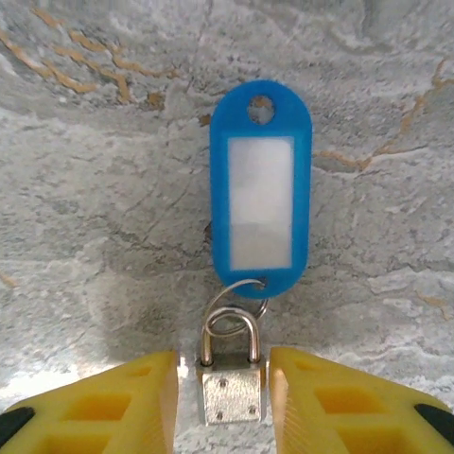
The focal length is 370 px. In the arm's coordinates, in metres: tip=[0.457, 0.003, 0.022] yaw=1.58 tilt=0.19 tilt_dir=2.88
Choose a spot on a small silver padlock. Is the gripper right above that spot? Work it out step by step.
Small silver padlock: pixel (232, 378)
Spot straight below the gripper: (223, 364)
Offset right in the image ~ 0.002 m
Offset up in the image ~ -0.004 m
Image right, in the arm's axes = (cos(yaw), sin(yaw)) = (cos(1.58), sin(1.58)) = (-0.009, 1.000)
Image up, in the arm's axes = (-sin(yaw), cos(yaw)) = (-1.000, -0.009)
Move = offset right * image right + offset up * image up = 0.002 * (-0.009, 1.000) + (-0.004) * (-1.000, -0.009) = (0.004, 0.002) m
New position = tip + move = (0.457, 0.003) + (0.004, 0.002) = (0.461, 0.005) m
Length of the move = sqrt(0.004**2 + 0.002**2) = 0.004 m
Lined up (within 0.02 m)? 0.004 < 0.02, so yes
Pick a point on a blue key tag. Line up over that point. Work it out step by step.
Blue key tag: pixel (259, 161)
Spot straight below the gripper: (223, 364)
Offset right in the image ~ 0.008 m
Offset up in the image ~ 0.051 m
Image right, in the arm's axes = (cos(yaw), sin(yaw)) = (cos(1.58), sin(1.58)) = (-0.009, 1.000)
Image up, in the arm's axes = (-sin(yaw), cos(yaw)) = (-1.000, -0.009)
Move = offset right * image right + offset up * image up = 0.008 * (-0.009, 1.000) + 0.051 * (-1.000, -0.009) = (-0.051, 0.008) m
New position = tip + move = (0.457, 0.003) + (-0.051, 0.008) = (0.406, 0.011) m
Length of the move = sqrt((-0.051)**2 + 0.008**2) = 0.052 m
Lined up before moving (within 0.02 m)? 0.052 >= 0.02, so no
